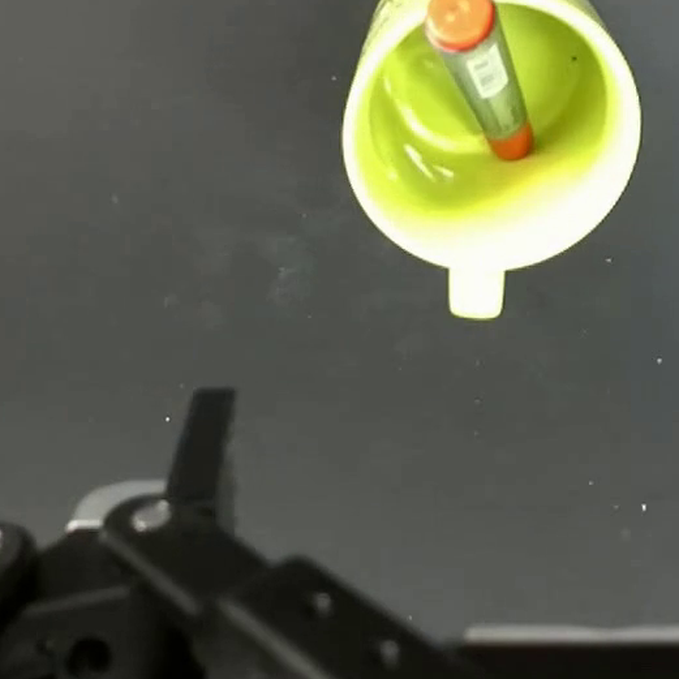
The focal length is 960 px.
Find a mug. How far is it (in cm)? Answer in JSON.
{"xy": [482, 214], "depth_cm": 33.1}
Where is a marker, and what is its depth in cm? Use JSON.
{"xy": [465, 31], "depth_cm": 24.6}
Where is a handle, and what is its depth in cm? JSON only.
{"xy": [477, 286], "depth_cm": 32.8}
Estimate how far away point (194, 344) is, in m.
0.455
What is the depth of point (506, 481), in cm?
47.9
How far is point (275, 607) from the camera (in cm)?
9.1
